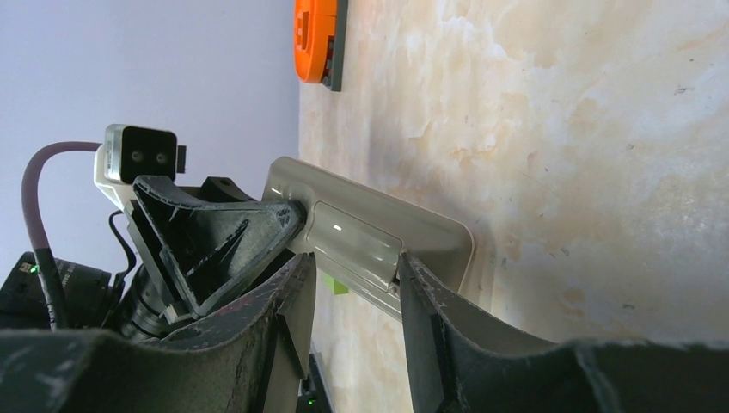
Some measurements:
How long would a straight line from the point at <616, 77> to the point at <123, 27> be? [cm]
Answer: About 69.9 cm.
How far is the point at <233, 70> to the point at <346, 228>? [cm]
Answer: approx 56.1 cm
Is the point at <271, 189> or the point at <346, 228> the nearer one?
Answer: That would be the point at <346, 228>.
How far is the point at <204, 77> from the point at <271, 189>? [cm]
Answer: It comes to 50.5 cm.
